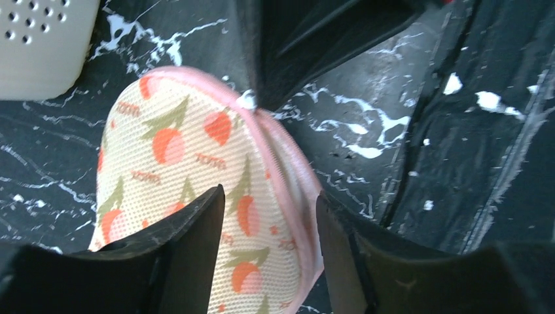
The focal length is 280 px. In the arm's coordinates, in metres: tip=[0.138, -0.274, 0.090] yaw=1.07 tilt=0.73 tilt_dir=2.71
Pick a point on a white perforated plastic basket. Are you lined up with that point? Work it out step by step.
White perforated plastic basket: at (45, 25)
Spot straight below the gripper: (269, 193)
Gap right in the image: about -0.146 m
Gap up in the image: about 0.100 m
Image right, in the arm's axes = (cos(yaw), sin(yaw)) = (cos(1.07), sin(1.07)) = (0.480, 0.877)
Image up, in the arm's axes = (-sin(yaw), cos(yaw)) = (-0.877, 0.480)
Move = gap right * image right + gap up * image up = -0.146 * (0.480, 0.877) + 0.100 * (-0.877, 0.480) = (-0.158, -0.080) m
New position = tip + move = (0.138, -0.274) + (-0.158, -0.080) = (-0.020, -0.354) m
Length of the move = sqrt((-0.158)^2 + (-0.080)^2) = 0.177 m
Lined up (within 0.02 m)? 0.177 >= 0.02, so no
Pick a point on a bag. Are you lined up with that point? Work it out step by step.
Bag: at (188, 142)
Spot straight below the gripper: (269, 193)
Gap right in the image: about -0.050 m
Gap up in the image: about 0.026 m
Image right, in the arm's axes = (cos(yaw), sin(yaw)) = (cos(1.07), sin(1.07)) = (0.480, 0.877)
Image up, in the arm's axes = (-sin(yaw), cos(yaw)) = (-0.877, 0.480)
Move = gap right * image right + gap up * image up = -0.050 * (0.480, 0.877) + 0.026 * (-0.877, 0.480) = (-0.047, -0.031) m
New position = tip + move = (0.138, -0.274) + (-0.047, -0.031) = (0.091, -0.305) m
Length of the move = sqrt((-0.047)^2 + (-0.031)^2) = 0.056 m
Lined up (within 0.02 m)? 0.056 >= 0.02, so no
